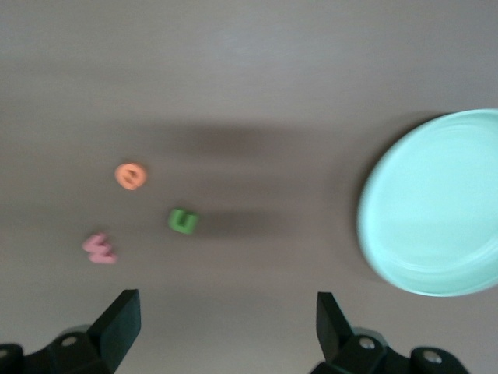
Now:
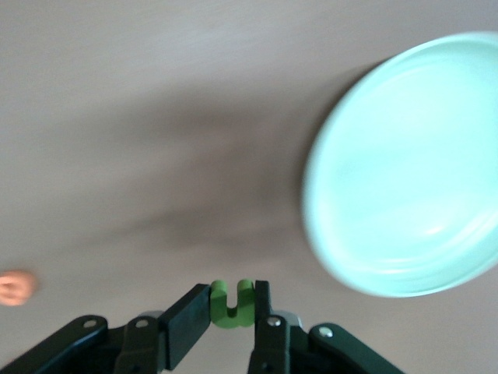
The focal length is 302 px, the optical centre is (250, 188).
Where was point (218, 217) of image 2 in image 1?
[298, 180]
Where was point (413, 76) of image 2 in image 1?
[471, 130]
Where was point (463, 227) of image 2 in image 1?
[468, 255]
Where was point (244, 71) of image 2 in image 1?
[360, 85]
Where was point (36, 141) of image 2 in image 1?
[205, 80]
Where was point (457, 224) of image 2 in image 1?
[464, 252]
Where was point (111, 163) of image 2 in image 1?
[245, 113]
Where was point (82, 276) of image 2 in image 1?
[184, 187]
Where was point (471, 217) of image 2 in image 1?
[476, 250]
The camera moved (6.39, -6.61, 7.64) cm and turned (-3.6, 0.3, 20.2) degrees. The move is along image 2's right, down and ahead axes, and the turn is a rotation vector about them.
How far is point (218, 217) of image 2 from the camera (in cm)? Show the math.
Same point in image 1: (298, 180)
Lens distortion: small
Without the rotation = (298, 180) rotated by (3.6, -0.3, -20.2) degrees = (288, 145)
Disparity in y = 145 - 217 = -72 px
Pixels from centre = 145 - 188 = -43 px
Depth = (focal length * move down - pixels from centre * move ahead) / disparity = (302 * (-6.61) - (-43) * 7.64) / (-72) = (-1996.22 - (-328.52)) / (-72) = -1667.7 / (-72) = 23.2 cm
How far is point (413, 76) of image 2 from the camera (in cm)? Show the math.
Same point in image 1: (471, 130)
Lens distortion: small
Without the rotation = (471, 130) rotated by (3.6, -0.3, -20.2) degrees = (436, 36)
Disparity in y = 36 - 76 = -40 px
Pixels from centre = 36 - 188 = -152 px
Depth = (focal length * move down - pixels from centre * move ahead) / disparity = (302 * (-6.61) - (-152) * 7.64) / (-40) = (-1996.22 - (-1161.28)) / (-40) = -834.94 / (-40) = 20.9 cm
